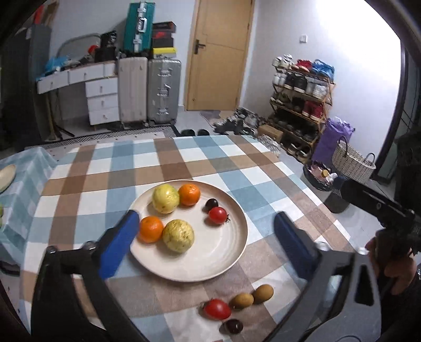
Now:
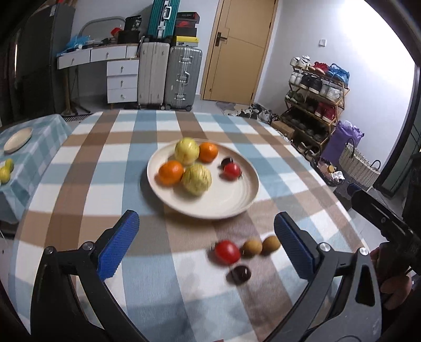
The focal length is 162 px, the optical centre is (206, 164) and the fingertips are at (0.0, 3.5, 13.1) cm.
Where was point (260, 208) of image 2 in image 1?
[251, 252]
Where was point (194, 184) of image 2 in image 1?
[175, 245]
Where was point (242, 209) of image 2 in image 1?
[232, 263]
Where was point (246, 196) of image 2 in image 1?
[235, 245]
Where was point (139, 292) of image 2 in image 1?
out of view
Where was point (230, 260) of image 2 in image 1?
[221, 317]
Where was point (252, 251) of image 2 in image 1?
[243, 305]
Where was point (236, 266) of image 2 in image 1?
[228, 320]
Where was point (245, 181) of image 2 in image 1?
[233, 224]
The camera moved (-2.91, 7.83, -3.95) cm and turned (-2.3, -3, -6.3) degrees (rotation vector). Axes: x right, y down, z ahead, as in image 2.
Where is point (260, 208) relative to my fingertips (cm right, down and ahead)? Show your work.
Match in image 1: (251, 252)
Lens distortion: too large to triangulate
Depth ~ 31.4 cm
Right of the camera ~ 11.2 cm
Down from the camera ~ 9.0 cm
From the fingertips = (right, down, depth) - fingertips = (11.2, 9.0, 31.4) - (0.0, 3.5, 13.1) = (11.2, 5.5, 18.3) cm
Would closing now pinch that exact spot? no
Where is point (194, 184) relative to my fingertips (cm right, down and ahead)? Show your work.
Match in image 1: (175, 245)
Lens distortion: too large to triangulate
Depth ~ 27.7 cm
Right of the camera = (x - centre x) * depth / focal length = (194 - 206) * 27.7 / 162 = -2.1 cm
Down from the camera = (y - centre y) * depth / focal length = (184 - 164) * 27.7 / 162 = 3.4 cm
From the fingertips = (right, down, depth) - fingertips = (-2.1, 3.4, 27.7) - (0.0, 3.5, 13.1) = (-2.1, -0.1, 14.6) cm
Would closing now pinch that exact spot? no
